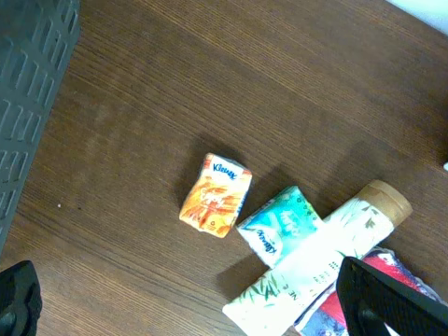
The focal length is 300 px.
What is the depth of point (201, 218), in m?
0.312
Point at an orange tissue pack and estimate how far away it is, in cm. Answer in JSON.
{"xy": [213, 203], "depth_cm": 31.3}
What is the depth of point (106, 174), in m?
0.332
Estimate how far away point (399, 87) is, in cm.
35.1
